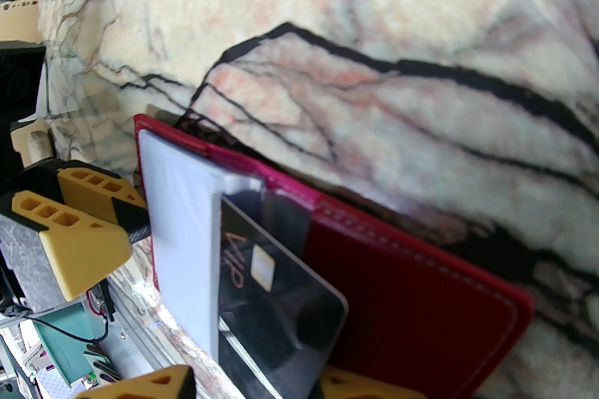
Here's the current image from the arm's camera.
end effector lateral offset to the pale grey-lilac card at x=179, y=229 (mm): 30 left
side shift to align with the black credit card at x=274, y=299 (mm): 3 right
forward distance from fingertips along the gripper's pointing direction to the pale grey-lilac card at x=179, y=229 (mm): 46
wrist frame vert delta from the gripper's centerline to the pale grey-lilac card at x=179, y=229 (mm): 14 up
